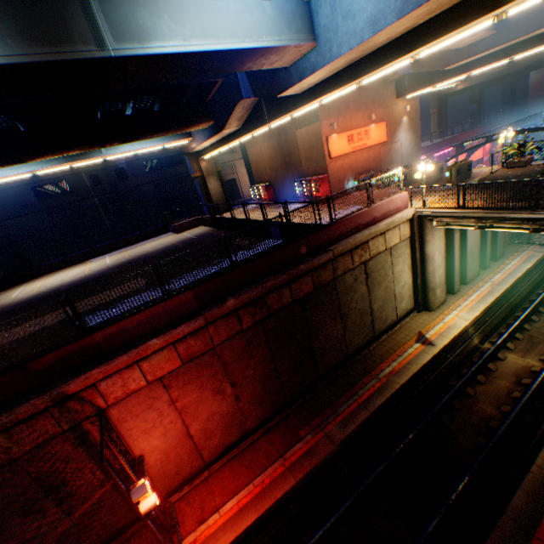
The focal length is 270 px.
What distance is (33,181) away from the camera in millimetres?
30750

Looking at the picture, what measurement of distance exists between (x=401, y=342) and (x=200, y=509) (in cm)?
1155

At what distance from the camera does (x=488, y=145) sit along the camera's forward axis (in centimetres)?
4125

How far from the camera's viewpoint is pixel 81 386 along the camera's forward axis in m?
7.74

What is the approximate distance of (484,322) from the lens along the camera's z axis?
15398 millimetres

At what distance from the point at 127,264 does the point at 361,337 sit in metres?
16.5

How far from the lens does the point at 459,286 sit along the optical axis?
58.0ft

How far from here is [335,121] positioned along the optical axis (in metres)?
20.7

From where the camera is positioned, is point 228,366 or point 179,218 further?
point 179,218

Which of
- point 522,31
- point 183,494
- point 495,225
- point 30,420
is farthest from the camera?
point 522,31

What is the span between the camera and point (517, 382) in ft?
39.9

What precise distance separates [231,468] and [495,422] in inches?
416

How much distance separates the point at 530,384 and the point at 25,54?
20.5 m

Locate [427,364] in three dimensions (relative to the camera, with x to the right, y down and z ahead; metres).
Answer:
(7.53, 4.45, 13.13)

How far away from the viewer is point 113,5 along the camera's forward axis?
23.0 ft

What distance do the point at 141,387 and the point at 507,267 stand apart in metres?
22.6

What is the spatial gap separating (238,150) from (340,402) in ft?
131

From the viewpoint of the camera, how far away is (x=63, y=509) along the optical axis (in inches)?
328

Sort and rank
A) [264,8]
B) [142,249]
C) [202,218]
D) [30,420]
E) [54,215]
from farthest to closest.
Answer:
1. [54,215]
2. [202,218]
3. [142,249]
4. [264,8]
5. [30,420]

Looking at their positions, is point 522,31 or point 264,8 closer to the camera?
point 264,8

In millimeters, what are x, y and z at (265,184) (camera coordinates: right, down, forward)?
(-668, -9124, 28484)

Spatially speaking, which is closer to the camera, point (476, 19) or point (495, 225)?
point (476, 19)

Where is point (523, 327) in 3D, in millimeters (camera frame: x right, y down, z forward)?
(13650, 3026, 14781)
